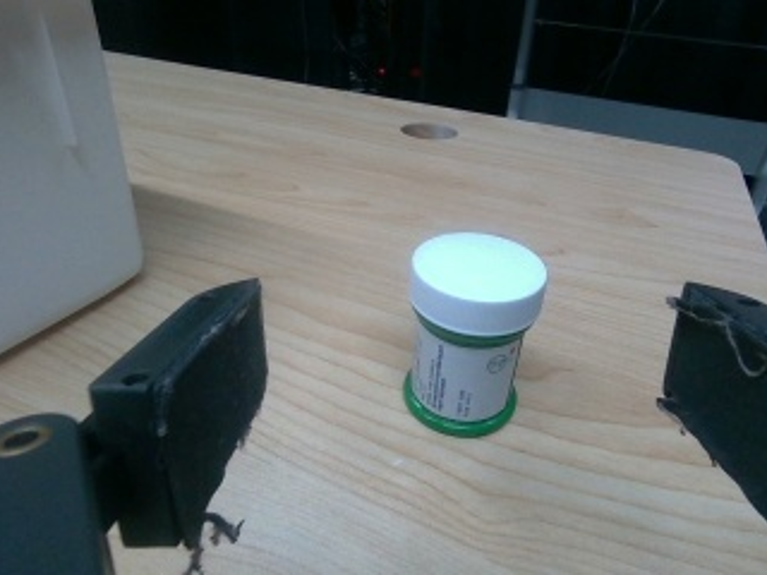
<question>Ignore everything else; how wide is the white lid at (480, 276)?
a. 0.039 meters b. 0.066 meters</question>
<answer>a. 0.039 meters</answer>
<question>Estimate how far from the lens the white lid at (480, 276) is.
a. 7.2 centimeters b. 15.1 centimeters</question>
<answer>b. 15.1 centimeters</answer>
